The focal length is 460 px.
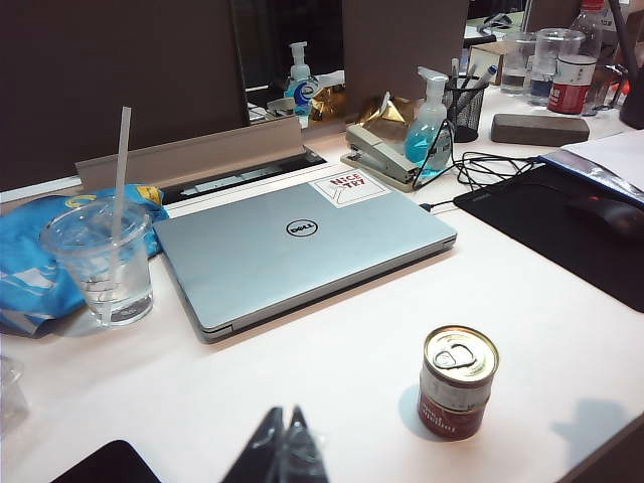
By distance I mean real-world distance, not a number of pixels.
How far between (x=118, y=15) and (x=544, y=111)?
822 millimetres

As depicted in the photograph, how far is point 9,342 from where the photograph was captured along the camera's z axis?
1.483ft

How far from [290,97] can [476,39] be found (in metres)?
0.59

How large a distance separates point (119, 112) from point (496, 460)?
67.6 cm

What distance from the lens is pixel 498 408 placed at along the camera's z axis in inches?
14.98

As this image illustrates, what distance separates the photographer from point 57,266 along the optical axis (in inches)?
19.71

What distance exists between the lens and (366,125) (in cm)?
77.7

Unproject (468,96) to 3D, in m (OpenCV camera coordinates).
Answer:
(0.244, -0.260, 0.811)

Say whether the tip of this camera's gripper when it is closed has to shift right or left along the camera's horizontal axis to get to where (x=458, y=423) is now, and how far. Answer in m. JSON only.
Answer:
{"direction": "right", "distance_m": 0.105}

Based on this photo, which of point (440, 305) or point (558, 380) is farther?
point (440, 305)

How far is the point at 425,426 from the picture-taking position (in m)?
0.37

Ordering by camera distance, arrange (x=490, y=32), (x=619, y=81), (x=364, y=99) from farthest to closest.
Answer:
(x=490, y=32), (x=619, y=81), (x=364, y=99)

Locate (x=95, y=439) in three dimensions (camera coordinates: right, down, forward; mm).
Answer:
(-187, 156, 365)

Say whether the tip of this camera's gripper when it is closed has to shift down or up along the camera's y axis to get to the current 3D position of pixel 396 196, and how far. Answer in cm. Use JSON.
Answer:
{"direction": "up", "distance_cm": 10.2}

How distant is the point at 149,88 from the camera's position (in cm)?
70.3

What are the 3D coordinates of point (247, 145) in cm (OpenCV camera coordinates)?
(-14.3, -16.7, 78.3)

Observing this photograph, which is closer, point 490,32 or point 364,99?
point 364,99

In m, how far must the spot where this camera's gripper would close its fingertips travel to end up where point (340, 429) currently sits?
0.29

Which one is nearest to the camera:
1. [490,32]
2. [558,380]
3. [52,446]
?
[52,446]

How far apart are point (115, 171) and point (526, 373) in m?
0.62

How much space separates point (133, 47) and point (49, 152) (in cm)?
19.9

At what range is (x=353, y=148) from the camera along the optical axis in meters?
0.76

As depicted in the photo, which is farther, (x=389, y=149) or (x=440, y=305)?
(x=389, y=149)

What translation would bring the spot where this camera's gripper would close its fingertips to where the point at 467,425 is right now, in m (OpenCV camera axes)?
(0.113, 0.101, 0.254)

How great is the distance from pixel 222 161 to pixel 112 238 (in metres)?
0.38

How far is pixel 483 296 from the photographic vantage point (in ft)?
1.62

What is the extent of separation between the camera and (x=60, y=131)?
676 mm
